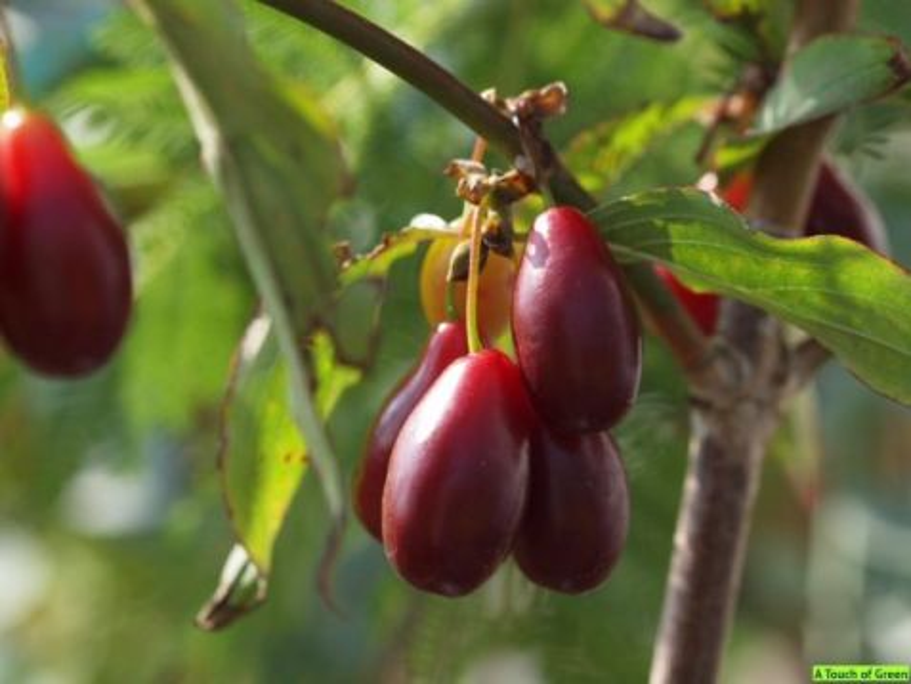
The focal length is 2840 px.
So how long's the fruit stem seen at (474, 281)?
About 1.4 cm
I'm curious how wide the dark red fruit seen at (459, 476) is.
About 1.3 cm
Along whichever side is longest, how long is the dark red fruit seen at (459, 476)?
About 2.3 cm
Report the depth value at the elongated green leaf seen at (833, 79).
About 29.7 cm
